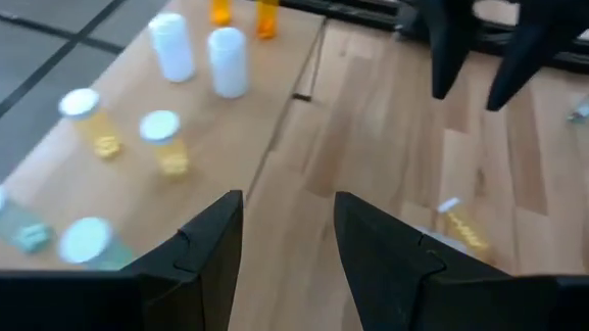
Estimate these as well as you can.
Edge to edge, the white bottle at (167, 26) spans 3.4 centimeters.
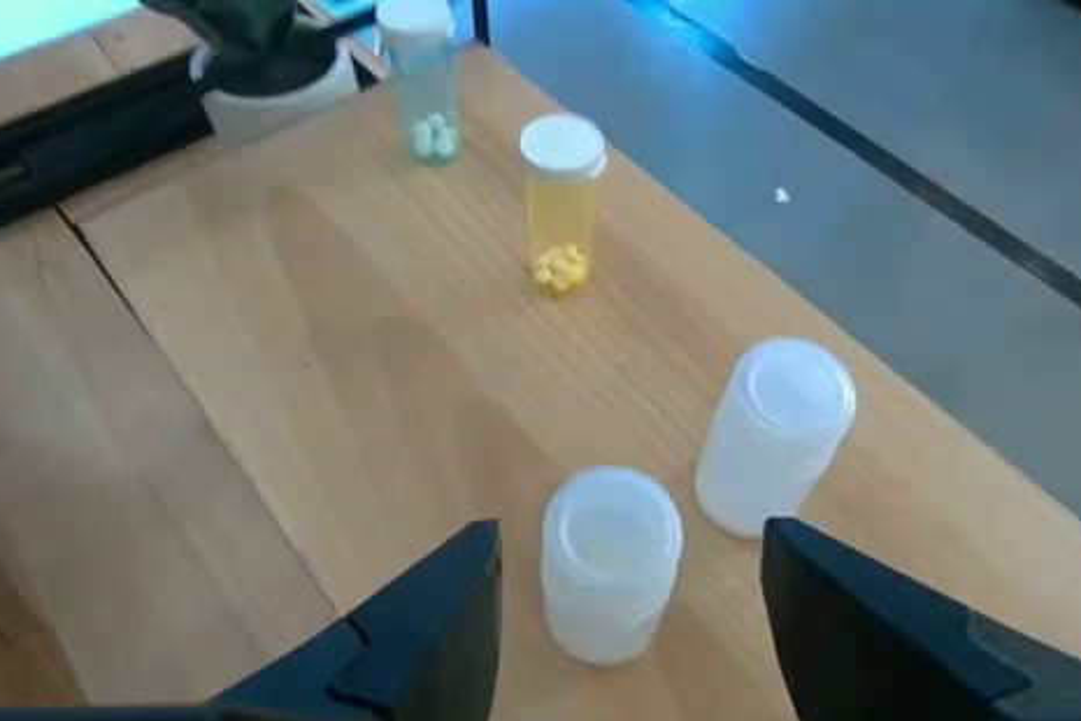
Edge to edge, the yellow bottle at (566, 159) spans 2.2 centimeters.
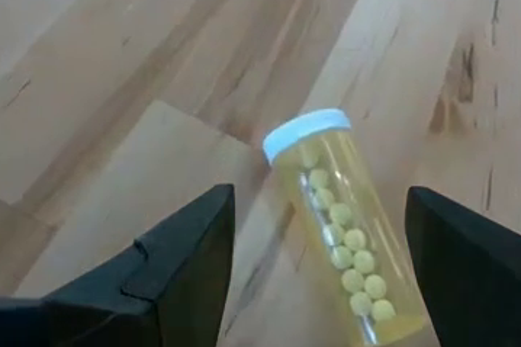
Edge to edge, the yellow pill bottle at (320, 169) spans 2.4 centimeters.
